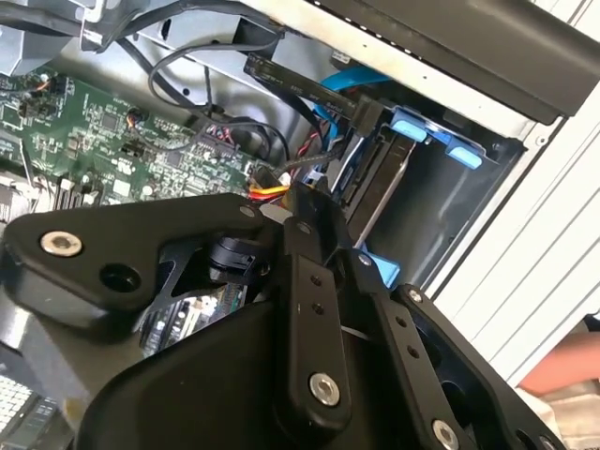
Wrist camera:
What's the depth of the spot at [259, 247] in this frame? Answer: roughly 10.4 cm
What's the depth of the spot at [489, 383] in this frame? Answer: roughly 8.9 cm
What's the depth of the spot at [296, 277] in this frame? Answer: roughly 8.9 cm
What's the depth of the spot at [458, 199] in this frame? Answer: roughly 21.1 cm
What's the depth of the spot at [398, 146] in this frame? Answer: roughly 18.2 cm
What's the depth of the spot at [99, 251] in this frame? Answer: roughly 7.0 cm
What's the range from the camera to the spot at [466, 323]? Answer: roughly 42.2 cm
